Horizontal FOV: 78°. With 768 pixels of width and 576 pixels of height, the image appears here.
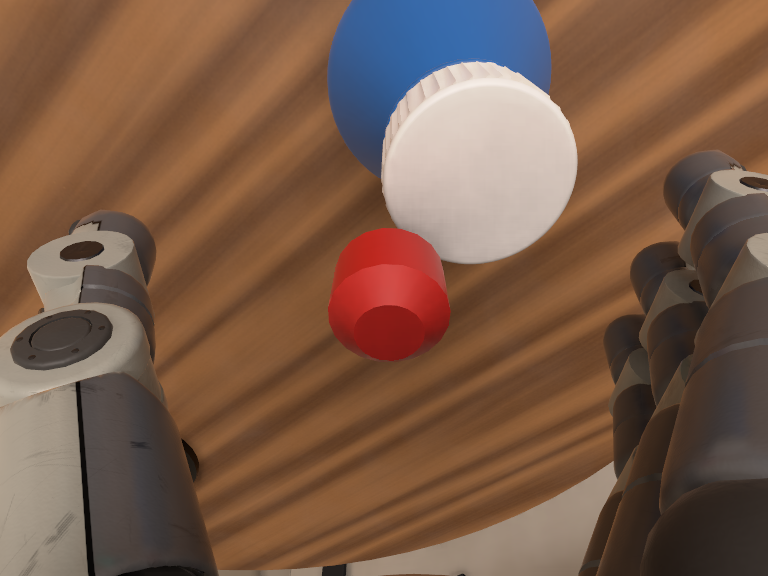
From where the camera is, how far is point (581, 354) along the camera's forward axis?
387mm

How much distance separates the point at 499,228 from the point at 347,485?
46.5cm

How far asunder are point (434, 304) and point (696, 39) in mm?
290

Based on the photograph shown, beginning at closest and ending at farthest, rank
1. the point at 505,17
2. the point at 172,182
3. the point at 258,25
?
1. the point at 505,17
2. the point at 258,25
3. the point at 172,182

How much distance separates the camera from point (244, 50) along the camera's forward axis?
265mm

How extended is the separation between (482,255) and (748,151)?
0.306 m

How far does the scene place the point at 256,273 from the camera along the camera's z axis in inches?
13.64

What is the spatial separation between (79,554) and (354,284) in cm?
5.0

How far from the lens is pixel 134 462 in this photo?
75mm

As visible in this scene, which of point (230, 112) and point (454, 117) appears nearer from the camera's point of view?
point (454, 117)

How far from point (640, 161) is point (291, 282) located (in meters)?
0.249

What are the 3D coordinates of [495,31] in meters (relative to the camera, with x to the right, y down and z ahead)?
(0.025, -0.057, 0.104)

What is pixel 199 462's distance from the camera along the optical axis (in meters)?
0.470

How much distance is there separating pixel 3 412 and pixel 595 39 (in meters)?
0.301

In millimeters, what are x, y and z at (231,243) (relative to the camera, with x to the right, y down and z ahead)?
(-108, -31, 333)

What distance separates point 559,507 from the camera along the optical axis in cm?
61.6

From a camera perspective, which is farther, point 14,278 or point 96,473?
point 14,278

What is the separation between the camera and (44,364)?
0.089 m

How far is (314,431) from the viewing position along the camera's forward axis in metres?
0.443

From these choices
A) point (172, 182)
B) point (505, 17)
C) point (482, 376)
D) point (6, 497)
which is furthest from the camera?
point (482, 376)

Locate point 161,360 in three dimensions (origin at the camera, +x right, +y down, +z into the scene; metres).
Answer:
(-0.187, 0.061, 0.395)

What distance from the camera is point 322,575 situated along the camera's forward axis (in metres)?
0.825

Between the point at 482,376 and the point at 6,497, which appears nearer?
the point at 6,497
